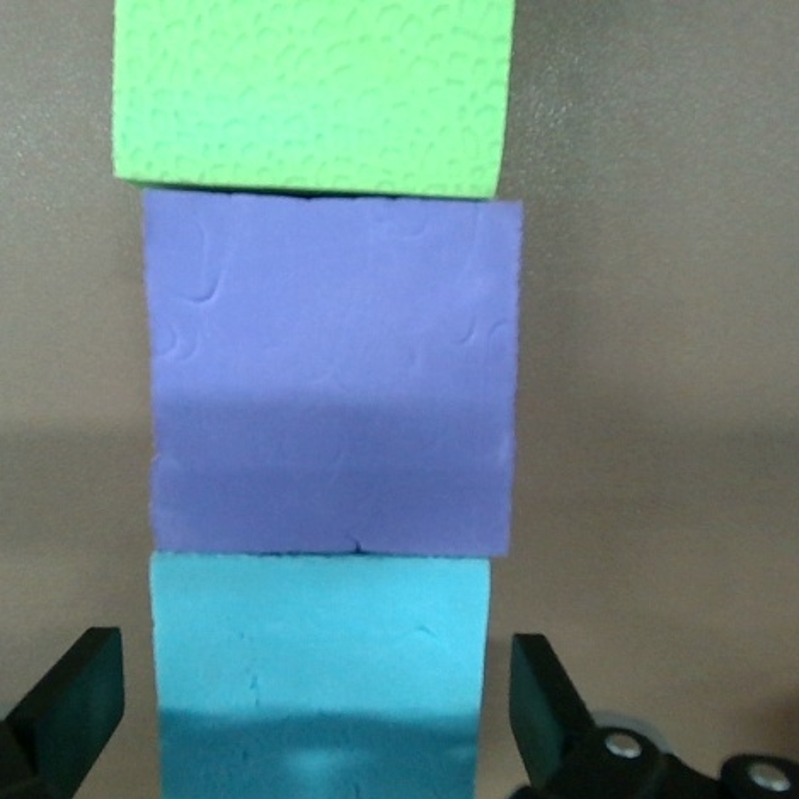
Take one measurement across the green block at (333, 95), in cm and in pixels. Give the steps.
True span: about 6.2 cm
Opposite edges: (114, 92), (507, 99)
Span in pixels = sqrt((507 - 114)^2 + (99 - 92)^2) = 393 px
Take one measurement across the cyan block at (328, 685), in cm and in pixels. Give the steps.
True span: about 5.9 cm
Opposite edges: (157, 685), (482, 685)
Span in pixels = 482 - 157 = 325 px
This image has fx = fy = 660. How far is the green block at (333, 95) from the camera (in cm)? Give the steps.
Depth = focal length * true span / span in pixels = 660 * 6.2 / 393 = 10.4 cm
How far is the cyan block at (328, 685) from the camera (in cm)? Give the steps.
Depth = focal length * true span / span in pixels = 660 * 5.9 / 325 = 12.0 cm
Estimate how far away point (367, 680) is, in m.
0.119
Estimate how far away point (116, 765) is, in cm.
18.5
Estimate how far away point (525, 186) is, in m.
0.155
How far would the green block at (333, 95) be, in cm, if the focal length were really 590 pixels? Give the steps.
Depth = focal length * true span / span in pixels = 590 * 6.2 / 393 = 9.3 cm
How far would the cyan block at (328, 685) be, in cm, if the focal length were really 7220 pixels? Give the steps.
Depth = focal length * true span / span in pixels = 7220 * 5.9 / 325 = 131.1 cm
